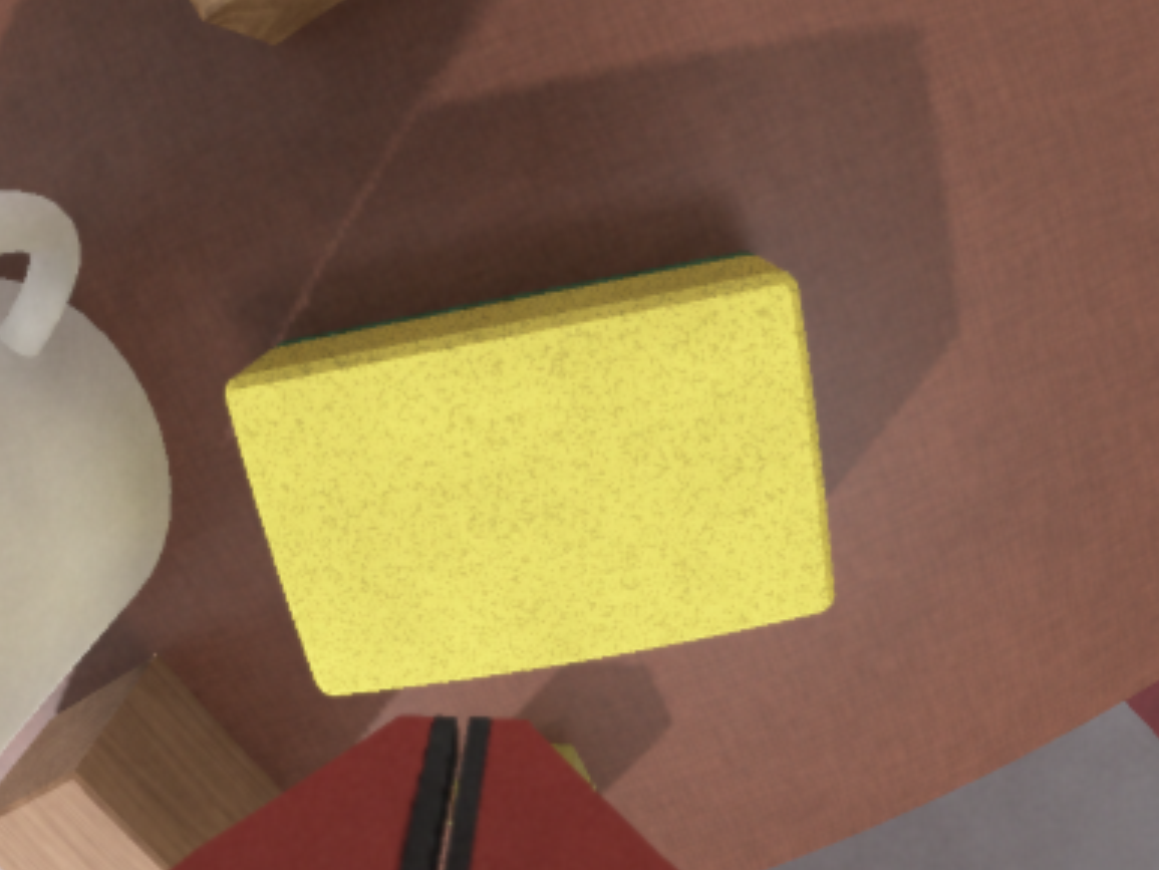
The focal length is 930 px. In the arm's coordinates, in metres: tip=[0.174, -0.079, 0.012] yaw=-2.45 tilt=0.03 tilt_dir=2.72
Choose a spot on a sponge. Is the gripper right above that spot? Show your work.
Sponge: pixel (543, 474)
Going straight down, the gripper lands at: (502, 473)
Gap right in the picture ~ 0.007 m
Gap up in the picture ~ 0.001 m
Picture right, in the arm's axes = (cos(yaw), sin(yaw)) = (cos(-2.45), sin(-2.45)) = (-0.770, -0.638)
Picture up, in the arm's axes = (-sin(yaw), cos(yaw)) = (0.638, -0.770)
Move = gap right * picture right + gap up * picture up = 0.007 * (-0.770, -0.638) + 0.001 * (0.638, -0.770) = (-0.005, -0.005) m
Target = tip + move = (0.174, -0.079) + (-0.005, -0.005) = (0.169, -0.084) m
Distance to move = sqrt((-0.005)**2 + (-0.005)**2) = 0.007 m
Lined up (within 0.02 m)? 0.007 < 0.02, so yes
